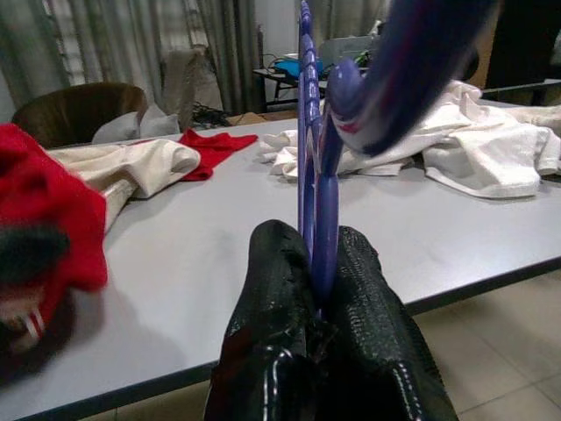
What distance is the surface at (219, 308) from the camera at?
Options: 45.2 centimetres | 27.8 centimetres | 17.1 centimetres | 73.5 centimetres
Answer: 27.8 centimetres
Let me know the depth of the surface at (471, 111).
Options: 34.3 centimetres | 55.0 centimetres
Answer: 55.0 centimetres
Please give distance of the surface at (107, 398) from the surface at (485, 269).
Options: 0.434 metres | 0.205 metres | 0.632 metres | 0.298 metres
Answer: 0.298 metres
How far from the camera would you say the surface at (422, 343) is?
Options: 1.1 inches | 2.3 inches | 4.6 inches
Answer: 2.3 inches
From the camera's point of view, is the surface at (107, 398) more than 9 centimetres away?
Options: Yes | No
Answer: Yes
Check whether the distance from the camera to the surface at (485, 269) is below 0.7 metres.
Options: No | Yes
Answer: Yes
